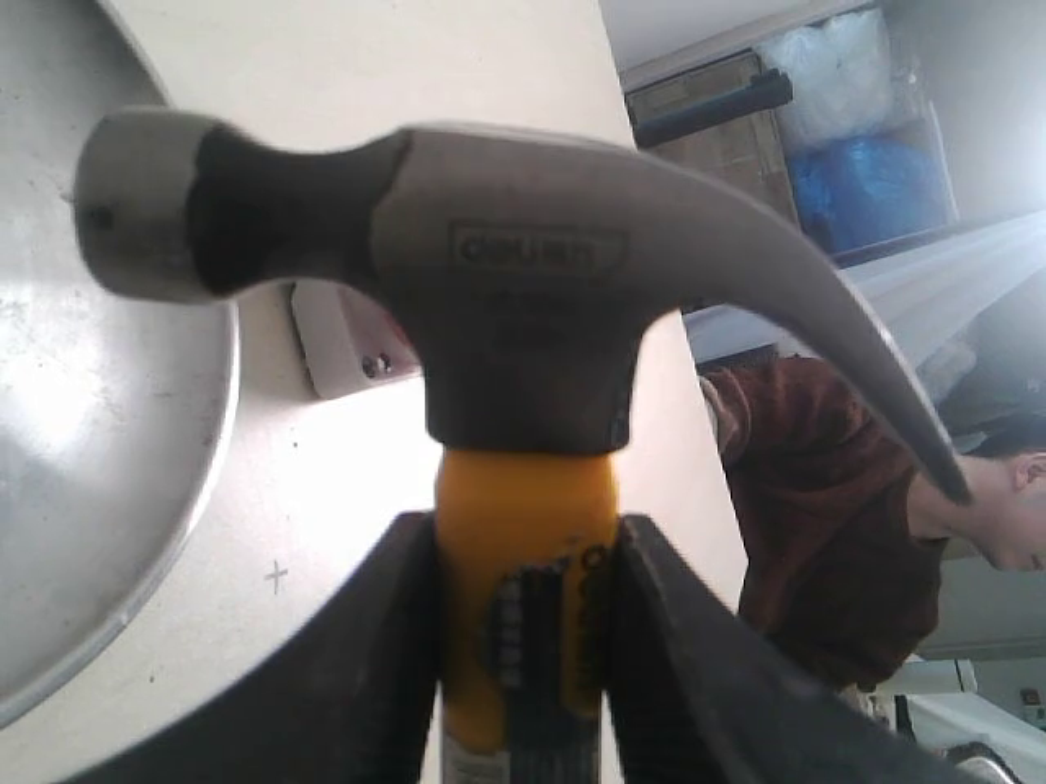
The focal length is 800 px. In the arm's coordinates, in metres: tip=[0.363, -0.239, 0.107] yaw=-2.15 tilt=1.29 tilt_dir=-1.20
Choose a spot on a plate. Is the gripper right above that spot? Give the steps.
Plate: at (98, 492)
Spot straight below the gripper: (16, 642)
Offset right in the image ≈ 0.013 m
Offset up in the image ≈ 0.037 m
Image right, in the arm's axes = (cos(yaw), sin(yaw)) = (cos(-2.15), sin(-2.15)) = (-0.547, -0.837)
Image up, in the arm's axes = (-sin(yaw), cos(yaw)) = (0.837, -0.547)
Move = offset right × image right + offset up × image up = 0.013 × (-0.547, -0.837) + 0.037 × (0.837, -0.547) = (0.024, -0.031) m
Target = tip + move = (0.363, -0.239) + (0.024, -0.031) = (0.387, -0.270) m
Distance to move = √(0.024² + (-0.031)²) = 0.039 m
Lined up (within 0.02 m)? 0.039 ≥ 0.02, so no
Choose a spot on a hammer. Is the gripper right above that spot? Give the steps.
Hammer: at (509, 278)
Spot straight below the gripper: (16, 642)
Offset right in the image ≈ -0.046 m, after correcting for the viewing angle (in raw pixels, the point is right of the landing spot)
Offset up in the image ≈ 0.016 m
Image right, in the arm's axes = (cos(yaw), sin(yaw)) = (cos(-2.15), sin(-2.15)) = (-0.547, -0.837)
Image up, in the arm's axes = (-sin(yaw), cos(yaw)) = (0.837, -0.547)
Move = offset right × image right + offset up × image up = -0.046 × (-0.547, -0.837) + 0.016 × (0.837, -0.547) = (0.039, 0.030) m
Target = tip + move = (0.363, -0.239) + (0.039, 0.030) = (0.402, -0.209) m
Distance to move = √(0.039² + 0.030²) = 0.049 m
Lined up (within 0.02 m)? 0.049 ≥ 0.02, so no
